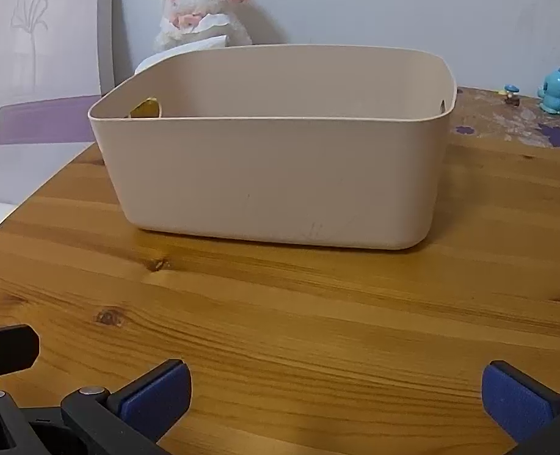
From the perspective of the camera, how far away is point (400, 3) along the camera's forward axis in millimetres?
625

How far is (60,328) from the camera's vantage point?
1.058 ft

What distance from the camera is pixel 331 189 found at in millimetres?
316

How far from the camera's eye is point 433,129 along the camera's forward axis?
27.8 cm

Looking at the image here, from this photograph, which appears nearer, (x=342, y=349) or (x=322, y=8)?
(x=342, y=349)

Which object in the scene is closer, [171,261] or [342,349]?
[342,349]

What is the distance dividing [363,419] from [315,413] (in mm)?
28

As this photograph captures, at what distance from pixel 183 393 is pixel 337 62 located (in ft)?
1.322

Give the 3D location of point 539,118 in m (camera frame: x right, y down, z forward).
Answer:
(0.361, -0.162, 0.562)

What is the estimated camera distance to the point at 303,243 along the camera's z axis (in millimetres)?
365

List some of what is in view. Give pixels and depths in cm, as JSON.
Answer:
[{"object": "tiny mushroom-like toy", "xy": [511, 94], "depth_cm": 59.3}, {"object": "small blue figurine", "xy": [555, 91], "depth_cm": 55.1}]

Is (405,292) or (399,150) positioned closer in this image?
(399,150)

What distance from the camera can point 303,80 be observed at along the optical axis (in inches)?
18.59

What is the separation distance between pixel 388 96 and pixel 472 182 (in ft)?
0.409

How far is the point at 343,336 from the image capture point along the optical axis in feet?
0.952

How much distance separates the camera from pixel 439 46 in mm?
642

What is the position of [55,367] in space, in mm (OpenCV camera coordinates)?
(-165, 96, 292)

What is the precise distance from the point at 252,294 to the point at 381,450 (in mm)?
150
